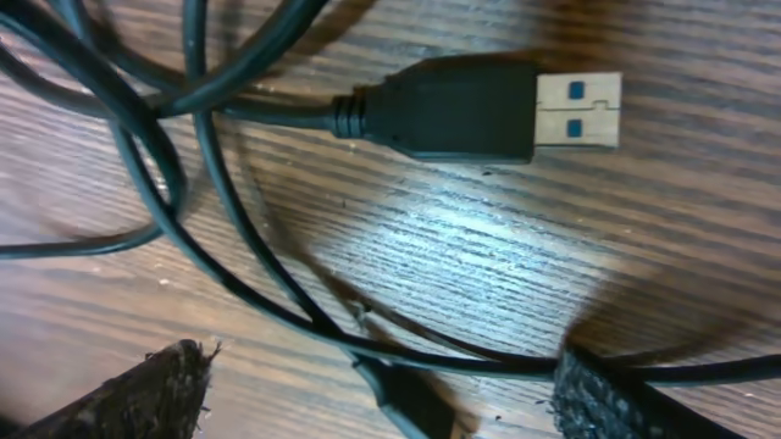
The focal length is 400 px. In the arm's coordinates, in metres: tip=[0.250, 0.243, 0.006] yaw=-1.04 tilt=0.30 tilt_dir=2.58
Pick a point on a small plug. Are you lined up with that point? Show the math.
Small plug: pixel (409, 403)
Spot straight below the gripper: (402, 317)
Offset right in the image ≈ 0.005 m
Offset up in the image ≈ -0.026 m
Image right, in the arm's axes = (cos(yaw), sin(yaw)) = (cos(-1.04), sin(-1.04)) = (0.506, -0.862)
Image up, in the arm's axes = (-sin(yaw), cos(yaw)) = (0.862, 0.506)
Move = offset right × image right + offset up × image up = 0.005 × (0.506, -0.862) + (-0.026) × (0.862, 0.506) = (-0.020, -0.017) m
New position = tip + move = (0.250, 0.243) + (-0.020, -0.017) = (0.230, 0.226) m
Distance to move = √((-0.020)² + (-0.017)²) = 0.026 m
Lined up (within 0.02 m)? 0.026 ≥ 0.02, so no
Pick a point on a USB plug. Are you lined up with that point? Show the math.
USB plug: pixel (489, 110)
Spot straight below the gripper: (402, 317)
Offset right in the image ≈ 0.015 m
Offset up in the image ≈ 0.062 m
Image right, in the arm's axes = (cos(yaw), sin(yaw)) = (cos(-1.04), sin(-1.04)) = (0.506, -0.862)
Image up, in the arm's axes = (-sin(yaw), cos(yaw)) = (0.862, 0.506)
Move = offset right × image right + offset up × image up = 0.015 × (0.506, -0.862) + 0.062 × (0.862, 0.506) = (0.061, 0.018) m
New position = tip + move = (0.250, 0.243) + (0.061, 0.018) = (0.311, 0.261) m
Distance to move = √(0.061² + 0.018²) = 0.064 m
Lined up (within 0.02 m)? 0.064 ≥ 0.02, so no
